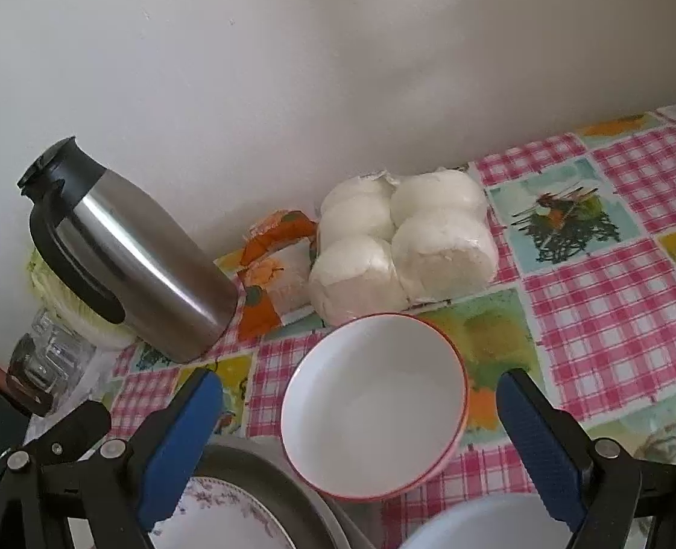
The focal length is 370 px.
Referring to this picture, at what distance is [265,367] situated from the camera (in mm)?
332

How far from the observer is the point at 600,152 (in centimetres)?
29.4

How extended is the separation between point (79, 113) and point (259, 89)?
27.2 centimetres

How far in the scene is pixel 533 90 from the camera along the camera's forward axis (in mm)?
349

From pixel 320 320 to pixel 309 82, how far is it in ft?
0.849

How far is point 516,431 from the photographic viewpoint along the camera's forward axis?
89 mm

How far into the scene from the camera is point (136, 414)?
1.227ft

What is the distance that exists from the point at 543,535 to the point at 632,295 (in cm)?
17.6

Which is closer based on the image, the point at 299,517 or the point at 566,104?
the point at 299,517

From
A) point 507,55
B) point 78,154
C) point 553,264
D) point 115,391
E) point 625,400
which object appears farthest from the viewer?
point 115,391

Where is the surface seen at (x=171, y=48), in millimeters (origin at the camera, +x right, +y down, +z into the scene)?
(-196, -259, 339)

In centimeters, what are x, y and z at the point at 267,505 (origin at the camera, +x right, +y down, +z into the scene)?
(-4.4, 13.7, 18.7)

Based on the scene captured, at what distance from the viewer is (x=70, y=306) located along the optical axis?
1.261ft

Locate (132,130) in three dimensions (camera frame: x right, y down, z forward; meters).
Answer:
(-0.276, -0.190, 0.412)

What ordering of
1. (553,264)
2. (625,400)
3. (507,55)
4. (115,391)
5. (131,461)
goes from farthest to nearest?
(115,391) > (507,55) > (553,264) > (625,400) > (131,461)

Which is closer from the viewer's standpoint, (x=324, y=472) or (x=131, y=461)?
(x=131, y=461)

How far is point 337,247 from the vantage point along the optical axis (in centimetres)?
28.0

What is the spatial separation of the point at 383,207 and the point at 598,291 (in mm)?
184

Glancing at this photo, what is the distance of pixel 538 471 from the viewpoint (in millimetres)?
74

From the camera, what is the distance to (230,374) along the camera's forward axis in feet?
1.149

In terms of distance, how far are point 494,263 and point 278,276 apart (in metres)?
0.193

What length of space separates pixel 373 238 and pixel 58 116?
1.612 feet

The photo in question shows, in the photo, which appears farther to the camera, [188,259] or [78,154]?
[188,259]
